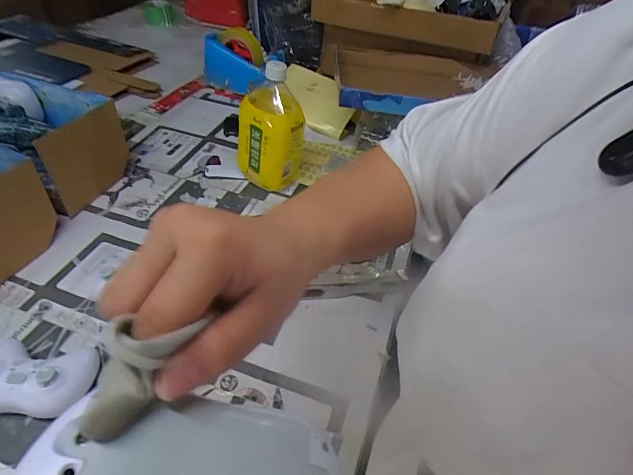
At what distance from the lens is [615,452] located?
0.116 meters

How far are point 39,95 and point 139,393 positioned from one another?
74.9cm

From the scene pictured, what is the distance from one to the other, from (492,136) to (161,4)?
4.594 feet

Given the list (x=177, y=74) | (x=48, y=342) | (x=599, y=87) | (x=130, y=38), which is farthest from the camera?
(x=130, y=38)

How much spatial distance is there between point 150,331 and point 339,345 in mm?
365

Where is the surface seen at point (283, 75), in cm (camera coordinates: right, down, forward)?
(-4.8, -23.2, 54.8)

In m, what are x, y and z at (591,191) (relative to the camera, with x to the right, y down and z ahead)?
(0.118, -0.020, 0.165)

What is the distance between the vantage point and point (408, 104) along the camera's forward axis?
2.120ft

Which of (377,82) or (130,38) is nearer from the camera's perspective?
(377,82)

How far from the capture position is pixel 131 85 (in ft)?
2.961

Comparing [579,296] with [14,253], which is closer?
[579,296]

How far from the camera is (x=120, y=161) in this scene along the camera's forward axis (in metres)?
0.683

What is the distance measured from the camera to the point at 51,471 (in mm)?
116

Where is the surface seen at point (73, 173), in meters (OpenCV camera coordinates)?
(-0.411, -0.108, 0.649)

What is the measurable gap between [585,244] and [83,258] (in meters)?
0.581

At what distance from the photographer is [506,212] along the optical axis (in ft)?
0.646

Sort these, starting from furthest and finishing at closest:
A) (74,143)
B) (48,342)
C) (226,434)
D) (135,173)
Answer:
(135,173)
(74,143)
(48,342)
(226,434)

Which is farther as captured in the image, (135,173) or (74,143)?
(135,173)

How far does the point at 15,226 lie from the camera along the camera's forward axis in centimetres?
52.6

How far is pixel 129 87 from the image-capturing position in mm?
901

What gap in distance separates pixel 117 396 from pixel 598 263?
178 mm

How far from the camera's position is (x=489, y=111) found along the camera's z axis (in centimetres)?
23.8

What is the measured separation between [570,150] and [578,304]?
8.0cm
